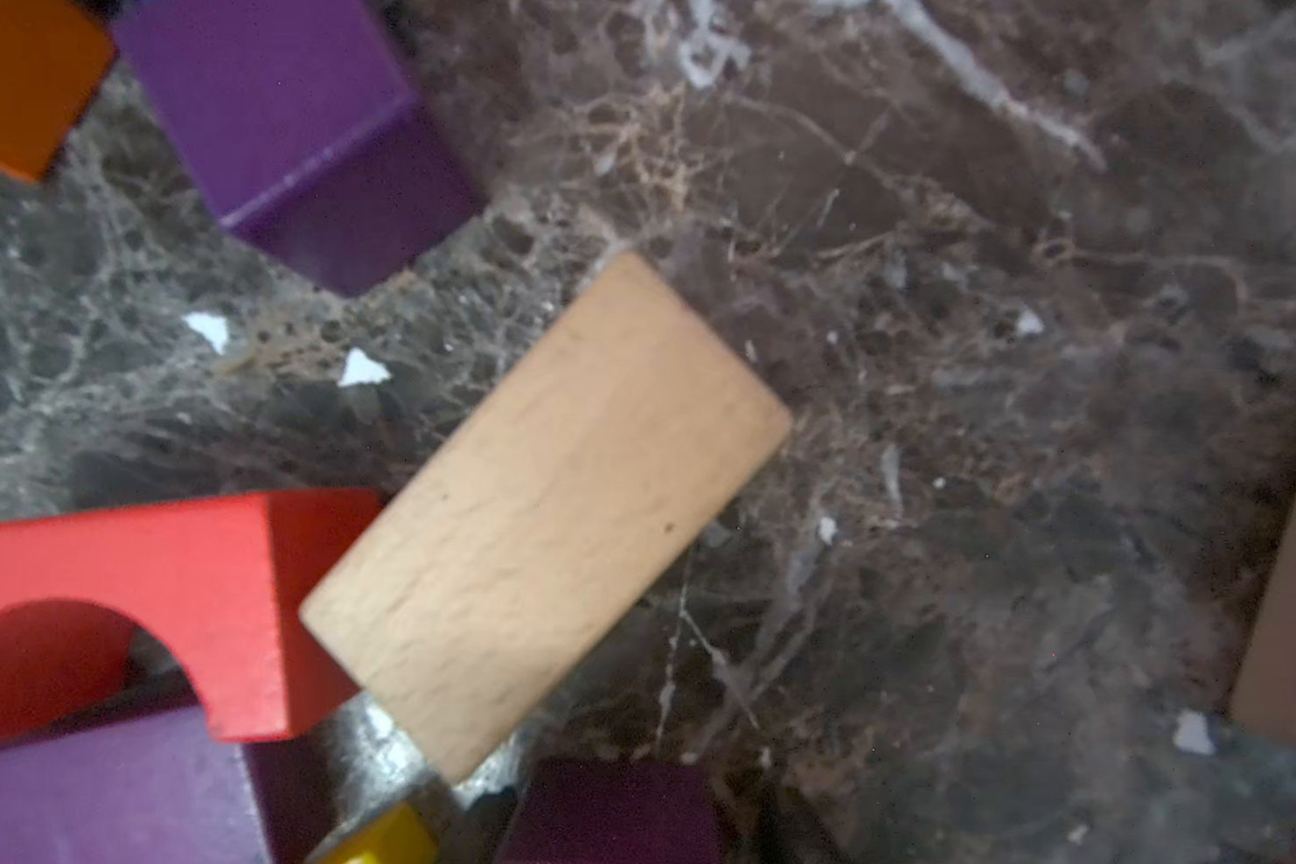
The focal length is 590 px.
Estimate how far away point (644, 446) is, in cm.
7.2
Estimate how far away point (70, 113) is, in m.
0.101
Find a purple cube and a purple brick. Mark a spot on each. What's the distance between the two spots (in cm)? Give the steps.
Purple cube: pixel (325, 170), depth ≈ 7.3 cm
Purple brick: pixel (115, 821), depth ≈ 9.1 cm
Gap across the image ≈ 9.5 cm
Depth gap = 9.1 − 7.3 = 1.8 cm
Straight-line distance = √(gap across the image² + depth gap²) = √(9.5² + 1.8²) = 9.7 cm
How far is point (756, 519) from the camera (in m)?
0.099
